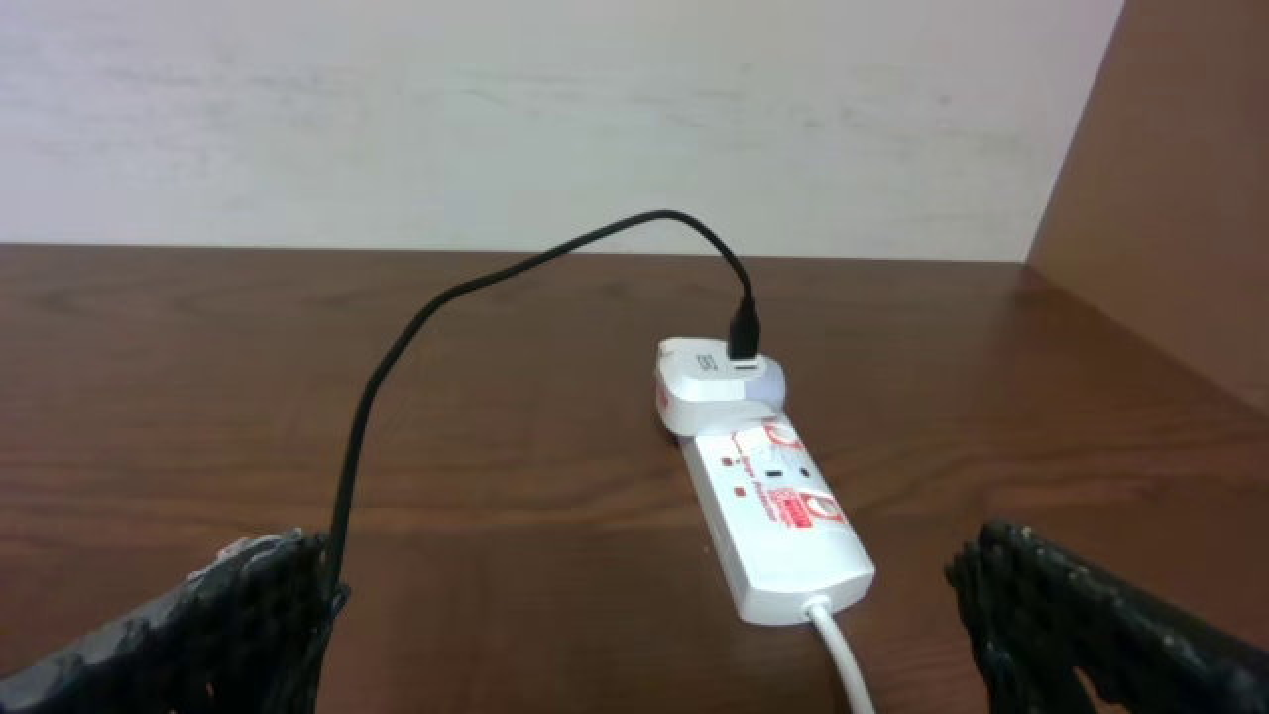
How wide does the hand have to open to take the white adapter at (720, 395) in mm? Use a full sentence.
The real-world width of the white adapter at (720, 395) is close to 70 millimetres.
